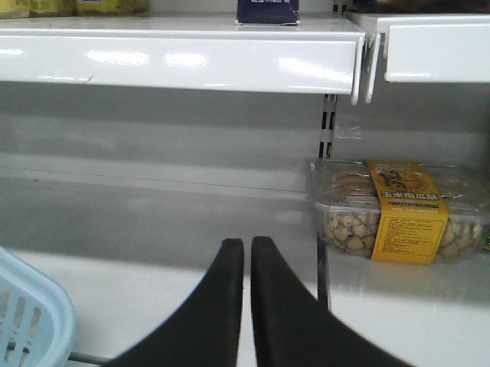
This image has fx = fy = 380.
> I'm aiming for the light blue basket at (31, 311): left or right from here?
left
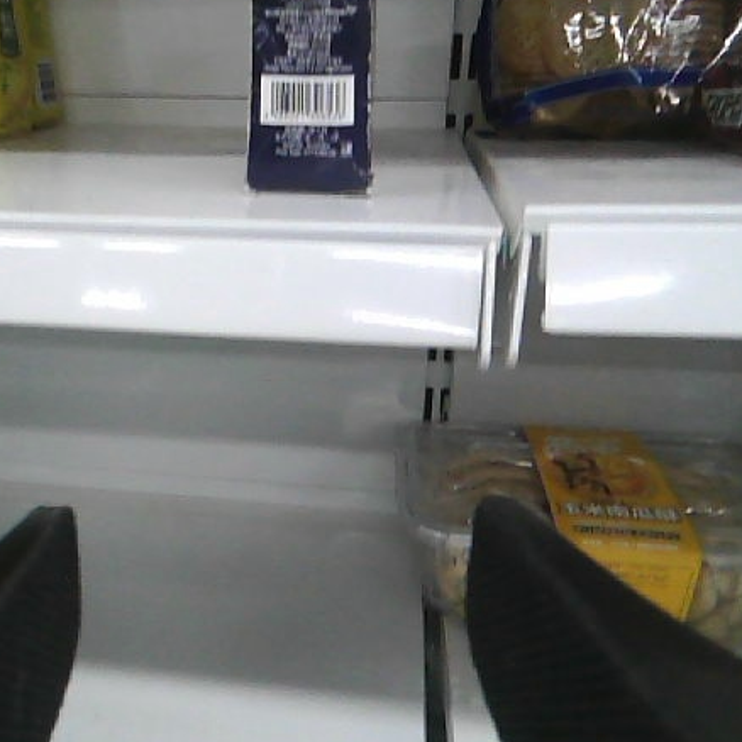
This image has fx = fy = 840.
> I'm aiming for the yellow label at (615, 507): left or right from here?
right
